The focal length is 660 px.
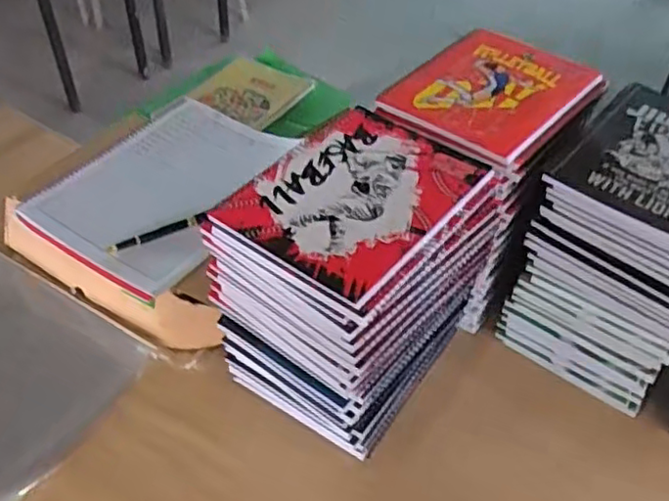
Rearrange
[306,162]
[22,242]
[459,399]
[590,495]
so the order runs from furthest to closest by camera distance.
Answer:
[22,242], [459,399], [590,495], [306,162]

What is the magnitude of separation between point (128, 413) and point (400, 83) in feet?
1.406

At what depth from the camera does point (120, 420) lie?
2.106ft

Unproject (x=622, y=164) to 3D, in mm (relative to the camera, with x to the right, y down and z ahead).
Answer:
(256, -76, 587)

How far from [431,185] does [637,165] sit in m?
0.194

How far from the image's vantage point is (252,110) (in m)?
1.052

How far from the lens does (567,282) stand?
63.9 cm

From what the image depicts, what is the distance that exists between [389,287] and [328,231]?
69 millimetres

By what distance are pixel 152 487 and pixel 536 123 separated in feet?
1.667

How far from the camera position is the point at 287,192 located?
1.776ft

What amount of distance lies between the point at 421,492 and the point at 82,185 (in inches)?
20.42

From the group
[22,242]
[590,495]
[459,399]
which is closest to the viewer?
[590,495]

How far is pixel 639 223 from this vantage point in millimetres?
552

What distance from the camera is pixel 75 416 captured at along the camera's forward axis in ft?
2.155

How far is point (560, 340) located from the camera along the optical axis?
684mm

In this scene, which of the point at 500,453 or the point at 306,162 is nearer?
the point at 306,162

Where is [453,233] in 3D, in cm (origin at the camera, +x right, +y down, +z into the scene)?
(9.5, -1.4, 52.8)

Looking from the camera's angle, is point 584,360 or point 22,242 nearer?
point 584,360

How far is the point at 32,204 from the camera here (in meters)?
0.762

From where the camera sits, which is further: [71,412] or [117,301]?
[117,301]

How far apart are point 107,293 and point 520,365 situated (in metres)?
0.467

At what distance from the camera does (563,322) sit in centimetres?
66.7

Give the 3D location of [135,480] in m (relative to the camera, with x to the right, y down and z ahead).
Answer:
(-0.193, 0.223, 0.639)
